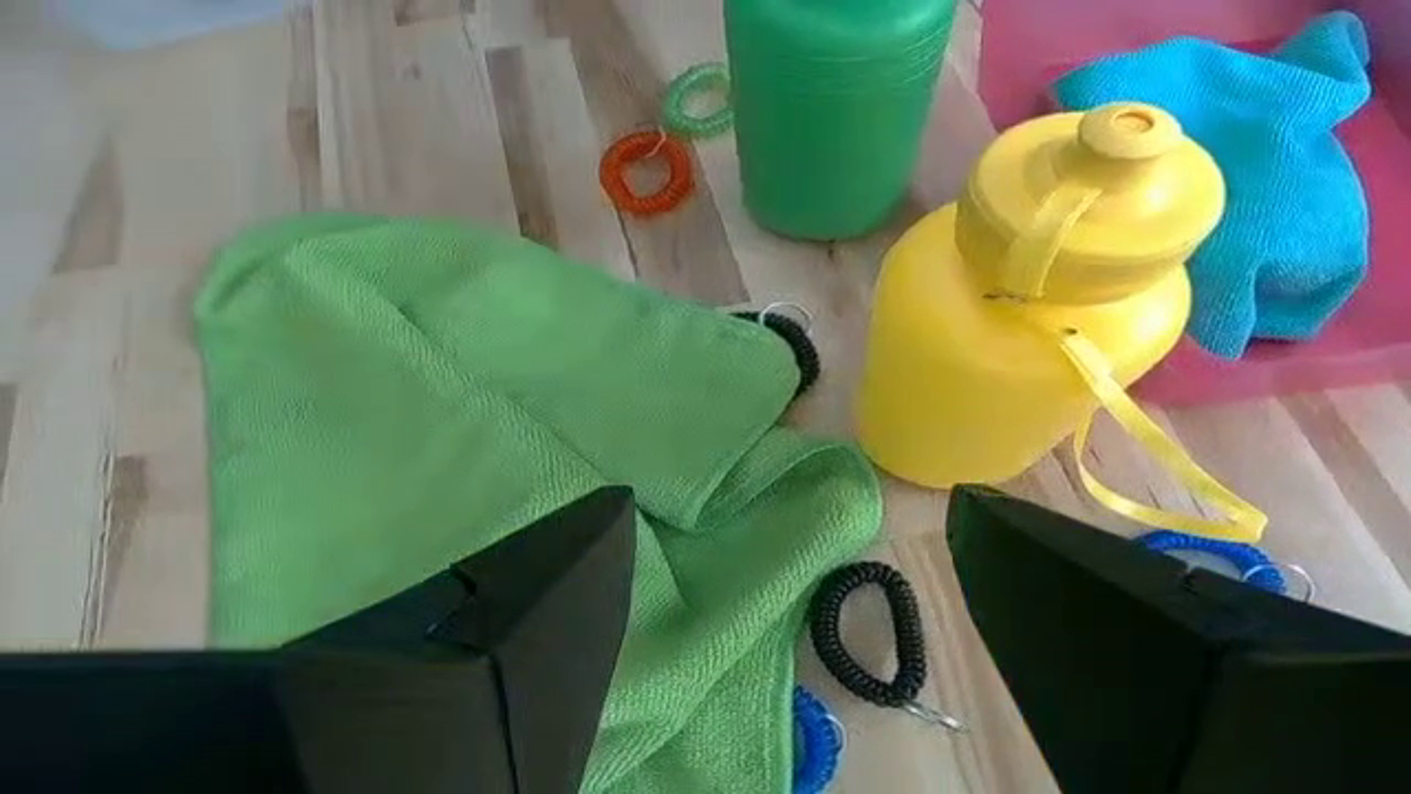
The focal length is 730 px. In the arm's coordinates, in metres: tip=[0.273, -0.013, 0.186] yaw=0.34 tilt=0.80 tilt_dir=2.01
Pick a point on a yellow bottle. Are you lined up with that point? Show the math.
Yellow bottle: pixel (1032, 298)
Where the gripper would land, going straight down: (782, 642)
Offset right in the image ~ 0.060 m
Offset up in the image ~ 0.062 m
Image right, in the arm's axes = (cos(yaw), sin(yaw)) = (cos(0.34), sin(0.34)) = (0.943, 0.333)
Image up, in the arm's axes = (-sin(yaw), cos(yaw)) = (-0.333, 0.943)
Move = offset right * image right + offset up * image up = 0.060 * (0.943, 0.333) + 0.062 * (-0.333, 0.943) = (0.036, 0.078) m
Goal = tip + move = (0.273, -0.013) + (0.036, 0.078) = (0.309, 0.065) m
Length of the move = sqrt(0.036**2 + 0.078**2) = 0.086 m
Lined up (within 0.02 m)? 0.086 >= 0.02, so no
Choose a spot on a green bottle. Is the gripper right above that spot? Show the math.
Green bottle: pixel (838, 100)
Where the gripper would land, going straight down: (782, 642)
Offset right in the image ~ 0.027 m
Offset up in the image ~ 0.173 m
Image right, in the arm's axes = (cos(yaw), sin(yaw)) = (cos(0.34), sin(0.34)) = (0.943, 0.333)
Image up, in the arm's axes = (-sin(yaw), cos(yaw)) = (-0.333, 0.943)
Move = offset right * image right + offset up * image up = 0.027 * (0.943, 0.333) + 0.173 * (-0.333, 0.943) = (-0.032, 0.172) m
Goal = tip + move = (0.273, -0.013) + (-0.032, 0.172) = (0.241, 0.159) m
Length of the move = sqrt((-0.032)**2 + 0.172**2) = 0.175 m
Lined up (within 0.02 m)? 0.175 >= 0.02, so no
